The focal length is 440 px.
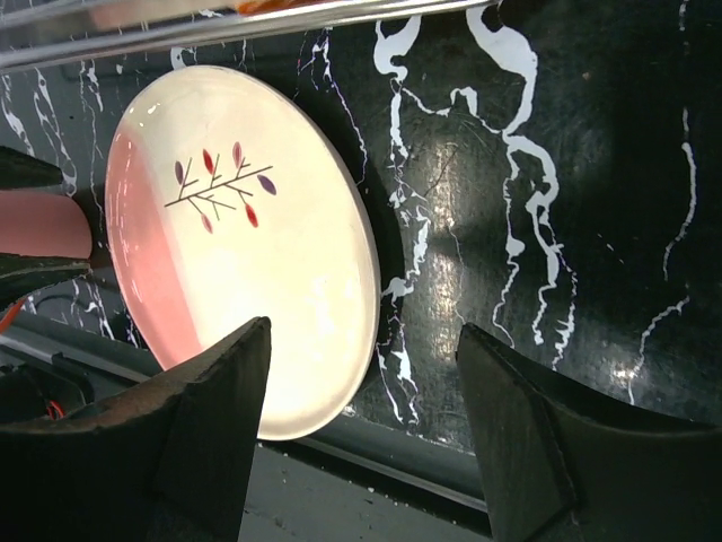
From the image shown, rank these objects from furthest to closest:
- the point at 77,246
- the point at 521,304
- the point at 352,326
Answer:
1. the point at 77,246
2. the point at 352,326
3. the point at 521,304

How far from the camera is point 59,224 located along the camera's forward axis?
0.313 meters

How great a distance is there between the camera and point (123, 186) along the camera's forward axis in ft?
0.914

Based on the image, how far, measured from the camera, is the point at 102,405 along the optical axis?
81 millimetres

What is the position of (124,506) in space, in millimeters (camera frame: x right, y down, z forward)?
(-35, 33, 63)

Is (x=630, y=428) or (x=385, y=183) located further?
(x=385, y=183)

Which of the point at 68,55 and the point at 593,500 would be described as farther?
the point at 68,55

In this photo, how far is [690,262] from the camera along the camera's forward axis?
14.3 centimetres

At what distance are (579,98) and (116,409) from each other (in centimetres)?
15.8

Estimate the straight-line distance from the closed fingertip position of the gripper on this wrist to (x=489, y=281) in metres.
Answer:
0.063

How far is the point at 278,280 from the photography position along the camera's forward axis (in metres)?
0.237

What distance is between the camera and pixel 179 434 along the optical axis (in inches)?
3.10

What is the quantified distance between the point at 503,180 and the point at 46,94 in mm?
335

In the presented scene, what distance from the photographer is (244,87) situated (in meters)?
0.209

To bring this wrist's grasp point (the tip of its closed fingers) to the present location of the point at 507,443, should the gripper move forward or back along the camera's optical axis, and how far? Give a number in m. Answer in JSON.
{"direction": "back", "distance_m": 0.052}

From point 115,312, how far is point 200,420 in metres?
0.309

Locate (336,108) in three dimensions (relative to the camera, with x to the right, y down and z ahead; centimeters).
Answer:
(-1.3, -7.4, 19.6)

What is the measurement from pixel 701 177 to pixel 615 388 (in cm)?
8.0

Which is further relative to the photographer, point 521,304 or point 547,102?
point 521,304

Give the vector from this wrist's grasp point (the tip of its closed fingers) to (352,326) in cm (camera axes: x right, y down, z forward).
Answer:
(-0.4, 0.5, 6.4)

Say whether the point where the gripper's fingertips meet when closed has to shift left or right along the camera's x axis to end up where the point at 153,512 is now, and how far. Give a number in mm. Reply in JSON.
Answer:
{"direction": "left", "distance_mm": 32}

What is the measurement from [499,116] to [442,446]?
152 mm

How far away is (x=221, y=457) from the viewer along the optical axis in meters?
0.101

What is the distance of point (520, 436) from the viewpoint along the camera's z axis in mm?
88

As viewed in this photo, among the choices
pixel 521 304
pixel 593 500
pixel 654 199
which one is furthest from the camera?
pixel 521 304

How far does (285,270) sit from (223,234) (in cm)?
4.5

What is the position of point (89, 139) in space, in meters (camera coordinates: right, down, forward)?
(-0.192, -0.095, 0.304)
